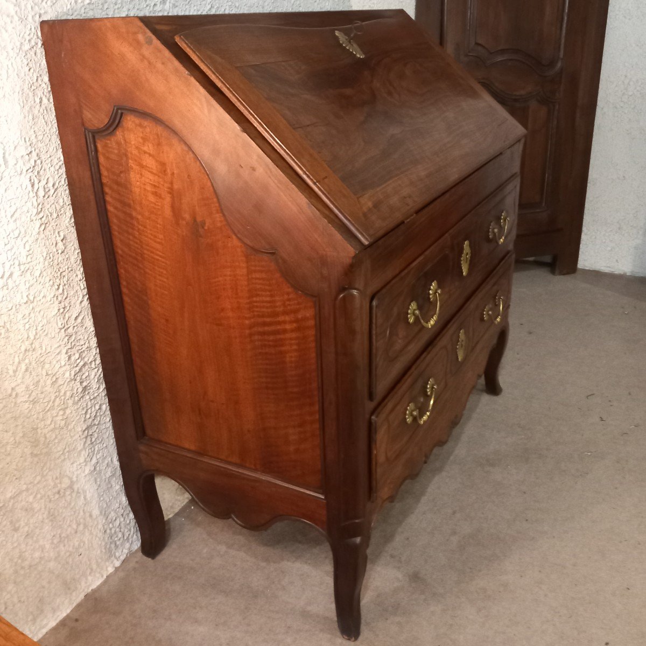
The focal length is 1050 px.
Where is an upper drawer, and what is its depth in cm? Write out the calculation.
Location: (438, 286)
Opposite edges: (370, 388), (517, 180)
Span in the image = √((517 − 370)² + (388 − 180)²) = 255 px
Real span ≈ 52.0 cm
Depth = focal length × real span ÷ span in the image = 1050 × 52.0 ÷ 255 = 214.1 cm
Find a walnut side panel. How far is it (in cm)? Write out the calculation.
Location: (206, 312)
Opposite edges: (116, 113), (284, 480)
Span in the image = √((284 − 116)² + (480 − 113)²) = 404 px
Real span ≈ 76.3 cm
Depth = focal length × real span ÷ span in the image = 1050 × 76.3 ÷ 404 = 198.3 cm
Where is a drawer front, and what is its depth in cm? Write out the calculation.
Location: (437, 387)
Opposite edges: (373, 495), (513, 257)
Span in the image = √((513 − 373)² + (495 − 257)²) = 276 px
Real span ≈ 60.2 cm
Depth = focal length × real span ÷ span in the image = 1050 × 60.2 ÷ 276 = 229.0 cm
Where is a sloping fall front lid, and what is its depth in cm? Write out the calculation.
Location: (359, 112)
Opposite edges: (175, 36), (485, 161)
Span in the image = √((485 − 175)² + (161 − 36)²) = 334 px
Real span ≈ 64.6 cm
Depth = focal length × real span ÷ span in the image = 1050 × 64.6 ÷ 334 = 203.1 cm
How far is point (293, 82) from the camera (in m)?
1.957
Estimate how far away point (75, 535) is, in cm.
226.6
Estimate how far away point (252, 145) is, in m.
1.774
